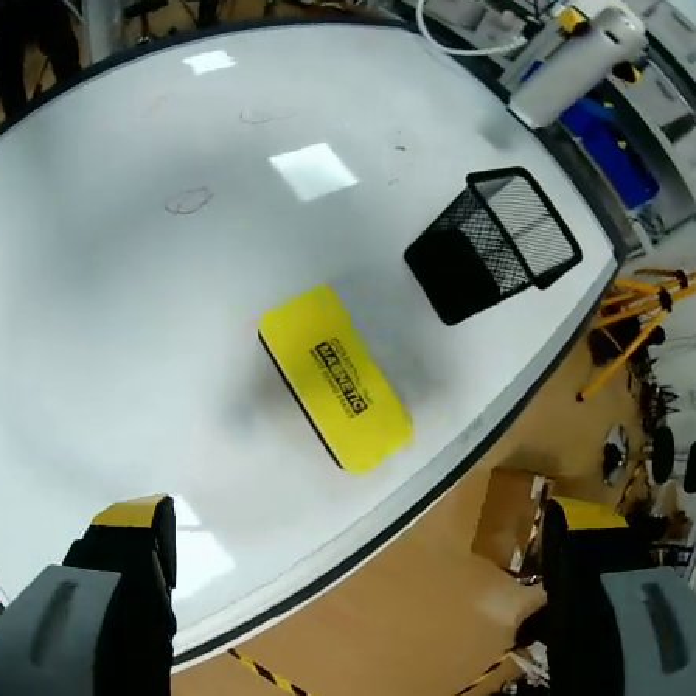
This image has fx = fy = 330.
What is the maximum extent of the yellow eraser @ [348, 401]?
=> I'd put the yellow eraser @ [348, 401] at 0.106 meters.
